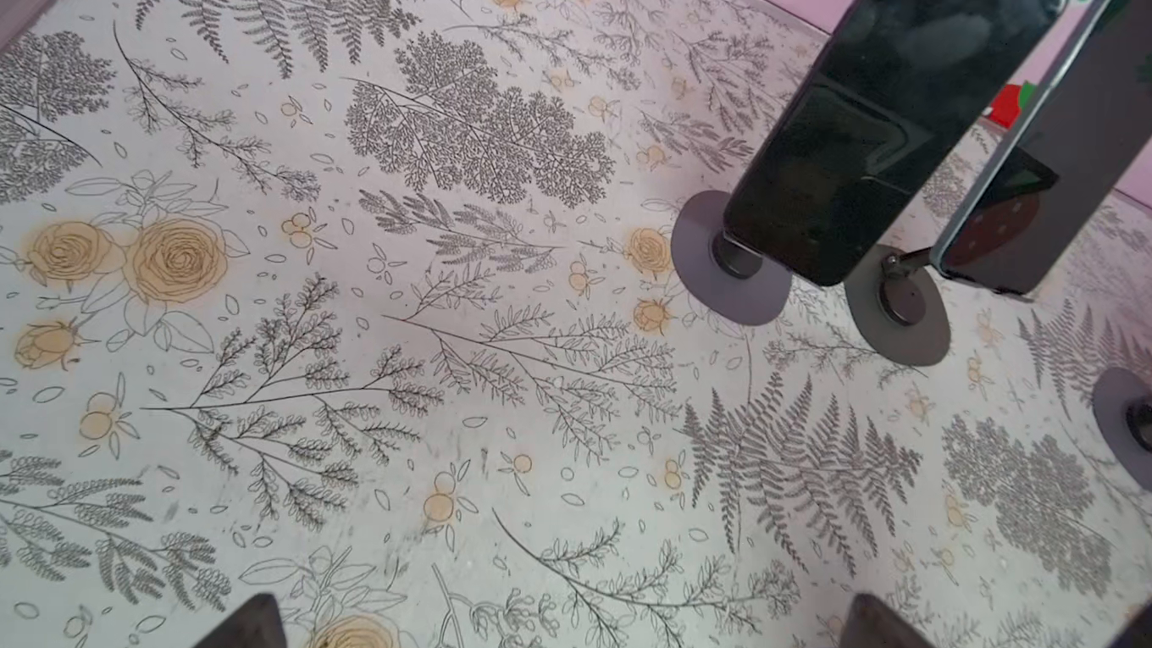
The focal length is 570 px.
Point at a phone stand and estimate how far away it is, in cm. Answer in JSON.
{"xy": [739, 283], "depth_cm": 35.0}
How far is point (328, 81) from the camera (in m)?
0.32
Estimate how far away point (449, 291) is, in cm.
29.2
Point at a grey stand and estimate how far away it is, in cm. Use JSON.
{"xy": [1145, 445], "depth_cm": 39.9}
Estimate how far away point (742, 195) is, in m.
0.28
